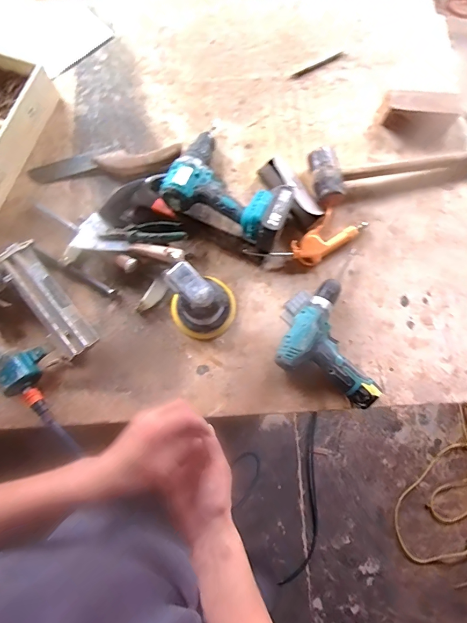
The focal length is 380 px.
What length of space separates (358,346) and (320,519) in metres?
0.977

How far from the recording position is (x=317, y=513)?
138.6cm

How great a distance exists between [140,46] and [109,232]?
47.3cm

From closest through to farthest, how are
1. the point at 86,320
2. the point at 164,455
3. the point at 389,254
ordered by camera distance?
the point at 164,455
the point at 86,320
the point at 389,254

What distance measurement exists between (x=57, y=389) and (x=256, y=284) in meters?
0.409

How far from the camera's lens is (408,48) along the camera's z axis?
854 mm

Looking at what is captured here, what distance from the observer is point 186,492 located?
0.481 metres

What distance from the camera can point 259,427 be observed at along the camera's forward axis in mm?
1431

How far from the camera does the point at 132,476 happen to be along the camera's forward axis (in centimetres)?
41.5

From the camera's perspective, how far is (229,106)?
814 mm

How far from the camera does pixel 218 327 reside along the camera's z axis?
68.8 cm

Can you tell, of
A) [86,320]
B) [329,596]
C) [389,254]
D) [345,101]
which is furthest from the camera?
[329,596]

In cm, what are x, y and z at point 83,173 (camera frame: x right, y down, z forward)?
(-31.2, -28.7, 78.2)

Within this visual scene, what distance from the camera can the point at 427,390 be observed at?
688 mm

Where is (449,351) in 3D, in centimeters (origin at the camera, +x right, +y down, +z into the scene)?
(40.8, 7.6, 71.0)

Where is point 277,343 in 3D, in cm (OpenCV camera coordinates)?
(8.2, 6.0, 69.7)

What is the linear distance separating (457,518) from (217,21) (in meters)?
1.762

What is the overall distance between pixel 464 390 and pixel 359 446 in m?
0.861

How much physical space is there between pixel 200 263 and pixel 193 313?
14.4cm

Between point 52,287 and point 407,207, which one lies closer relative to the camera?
point 52,287

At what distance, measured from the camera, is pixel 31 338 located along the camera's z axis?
687 mm

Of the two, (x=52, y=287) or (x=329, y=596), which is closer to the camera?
(x=52, y=287)

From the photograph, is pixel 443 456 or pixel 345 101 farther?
pixel 443 456
